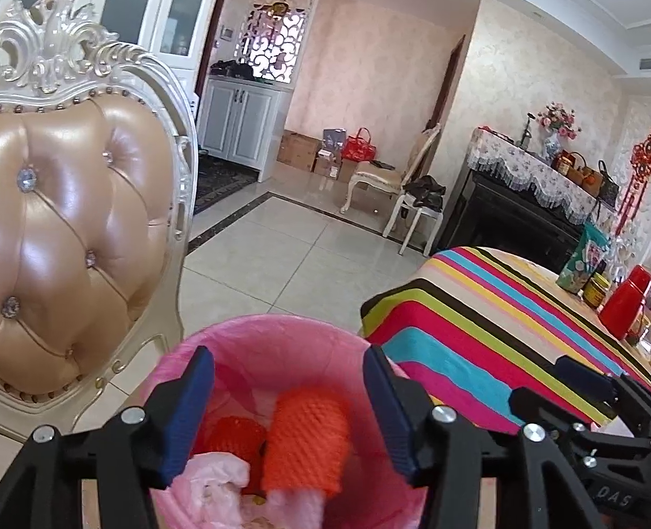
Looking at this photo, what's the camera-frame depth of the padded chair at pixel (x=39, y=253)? about 23 cm
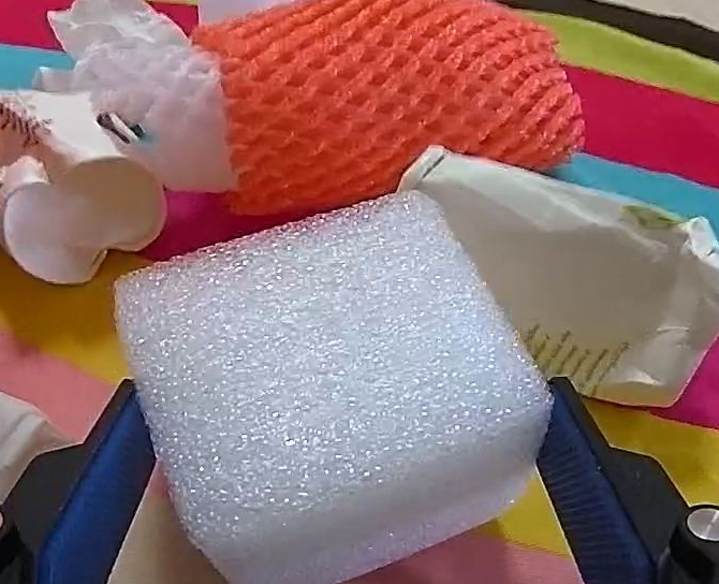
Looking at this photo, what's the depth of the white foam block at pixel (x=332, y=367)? about 11 cm
